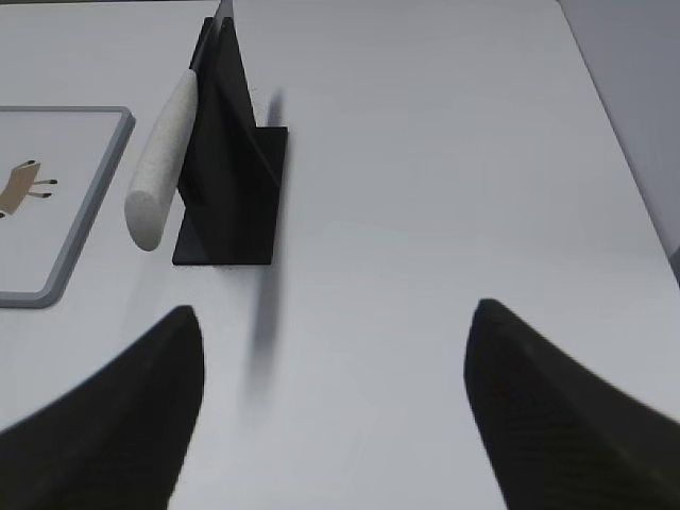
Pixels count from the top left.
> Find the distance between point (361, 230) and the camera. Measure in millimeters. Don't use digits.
Four hundred twenty-five millimetres
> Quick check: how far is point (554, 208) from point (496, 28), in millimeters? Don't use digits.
Two hundred fifty-nine millimetres
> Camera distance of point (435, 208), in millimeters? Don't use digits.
Four hundred thirty-five millimetres
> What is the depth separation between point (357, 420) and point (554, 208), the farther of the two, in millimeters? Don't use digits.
Ninety-four millimetres
